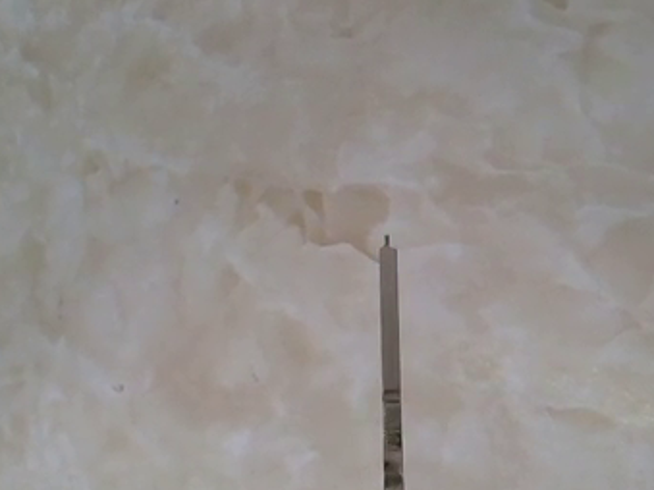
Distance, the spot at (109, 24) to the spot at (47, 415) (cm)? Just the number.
19.3
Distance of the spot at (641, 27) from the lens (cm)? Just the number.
24.3
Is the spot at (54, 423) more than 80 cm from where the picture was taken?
No
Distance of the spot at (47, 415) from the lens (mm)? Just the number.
354
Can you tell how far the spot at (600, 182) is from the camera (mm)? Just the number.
240
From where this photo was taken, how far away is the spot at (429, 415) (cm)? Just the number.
25.5
